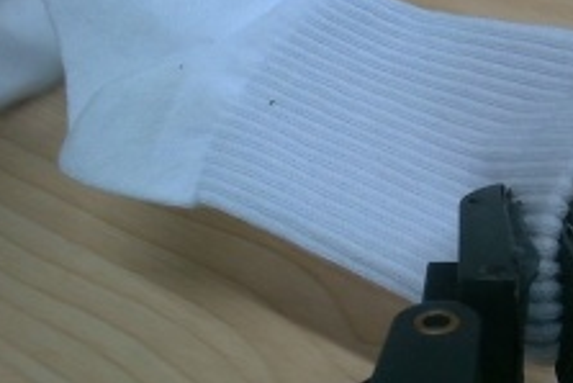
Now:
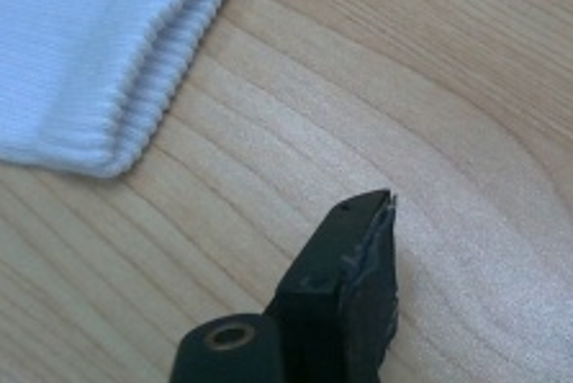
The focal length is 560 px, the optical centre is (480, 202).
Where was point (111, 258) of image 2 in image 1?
out of view
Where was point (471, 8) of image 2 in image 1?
hidden
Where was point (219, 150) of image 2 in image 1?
[105, 324]
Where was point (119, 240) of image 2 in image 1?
out of view
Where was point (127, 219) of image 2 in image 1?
out of view
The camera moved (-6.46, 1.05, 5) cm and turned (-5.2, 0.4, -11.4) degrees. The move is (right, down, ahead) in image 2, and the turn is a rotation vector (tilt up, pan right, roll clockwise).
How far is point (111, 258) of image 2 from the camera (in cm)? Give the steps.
Match in image 1: out of view, so can't triangulate
Estimated depth ≈ 11.8 cm
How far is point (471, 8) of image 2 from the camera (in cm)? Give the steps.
Match in image 1: hidden, so can't triangulate
Estimated depth ≈ 14.2 cm
